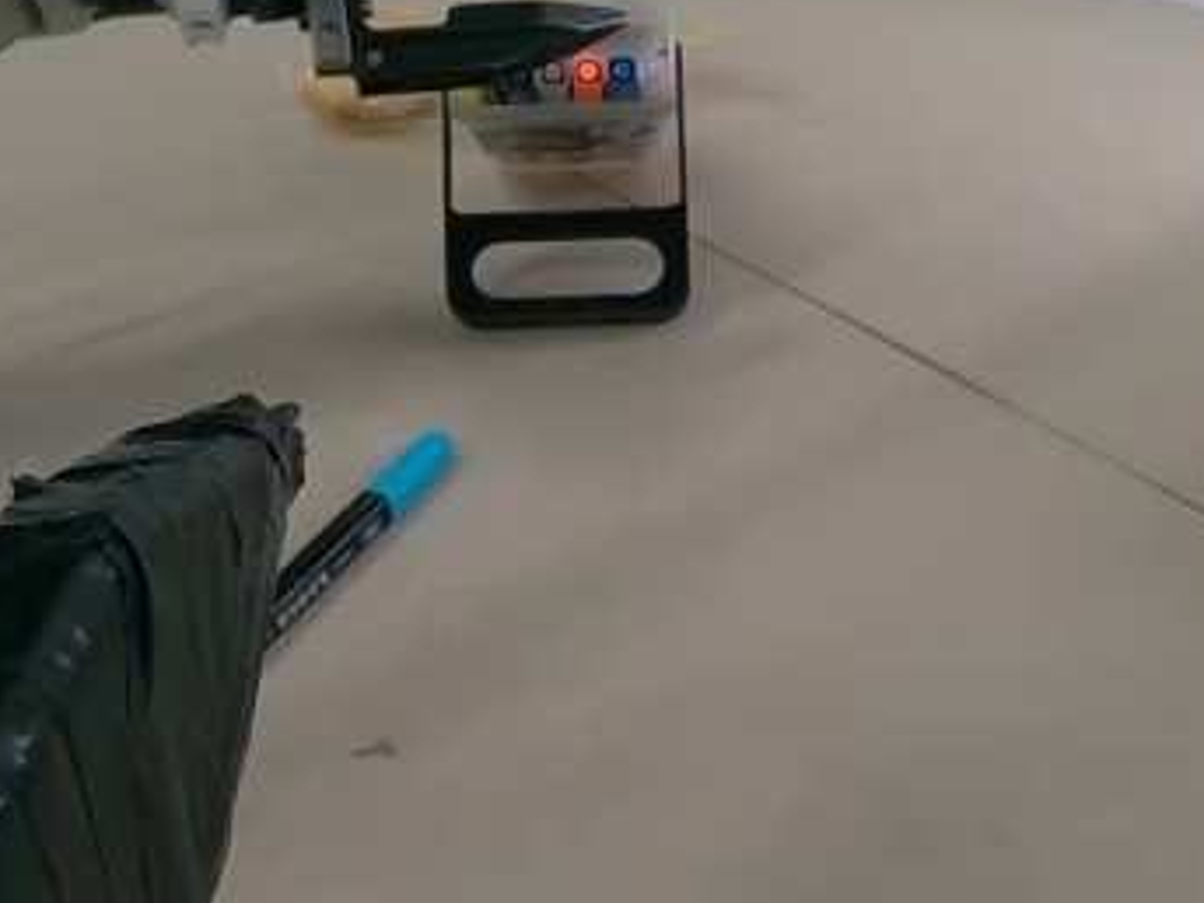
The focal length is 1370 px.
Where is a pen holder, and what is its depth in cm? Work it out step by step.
Position in the image: (572, 166)
Opposite edges: (563, 63), (569, 322)
Span in the image = √((569 − 563)² + (322 − 63)²) = 259 px
Actual span ≈ 7.7 cm
Distance = focal length × actual span ÷ span in the image = 1370 × 7.7 ÷ 259 = 40.7 cm
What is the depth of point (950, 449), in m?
0.362
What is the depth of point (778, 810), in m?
0.261
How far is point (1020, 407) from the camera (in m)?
0.378
